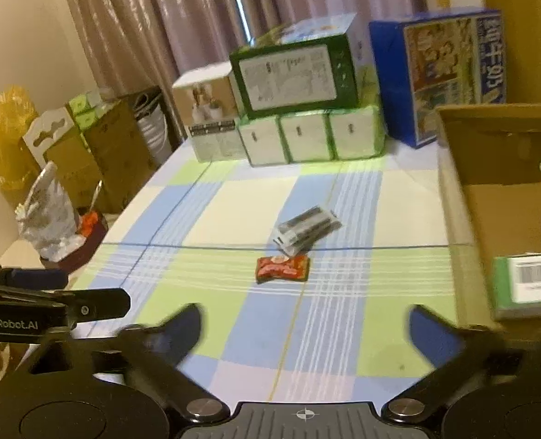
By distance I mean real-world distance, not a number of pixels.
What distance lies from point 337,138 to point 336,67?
124mm

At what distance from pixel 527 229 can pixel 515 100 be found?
45.3cm

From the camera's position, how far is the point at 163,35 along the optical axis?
4.968 ft

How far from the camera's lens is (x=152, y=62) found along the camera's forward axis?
1601mm

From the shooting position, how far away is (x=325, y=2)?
1.261m

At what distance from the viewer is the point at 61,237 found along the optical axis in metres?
1.124

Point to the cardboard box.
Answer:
[467, 201]

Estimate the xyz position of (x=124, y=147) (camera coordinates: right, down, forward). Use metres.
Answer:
(-0.639, -0.313, 1.387)

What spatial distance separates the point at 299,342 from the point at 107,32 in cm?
199.9

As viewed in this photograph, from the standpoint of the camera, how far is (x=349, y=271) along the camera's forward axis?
0.401 meters

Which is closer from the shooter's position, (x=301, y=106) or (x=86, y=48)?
(x=301, y=106)

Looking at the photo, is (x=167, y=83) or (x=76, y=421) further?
(x=167, y=83)

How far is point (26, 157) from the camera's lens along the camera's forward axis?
1.274 metres

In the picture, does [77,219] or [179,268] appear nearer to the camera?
[179,268]

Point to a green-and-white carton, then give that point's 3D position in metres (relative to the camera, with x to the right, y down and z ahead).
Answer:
(538, 285), at (0.139, 0.035, 0.138)

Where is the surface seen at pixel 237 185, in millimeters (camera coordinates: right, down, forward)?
(-61, -61, 626)

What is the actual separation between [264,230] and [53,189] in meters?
1.027

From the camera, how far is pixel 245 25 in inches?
55.33

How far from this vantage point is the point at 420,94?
507mm
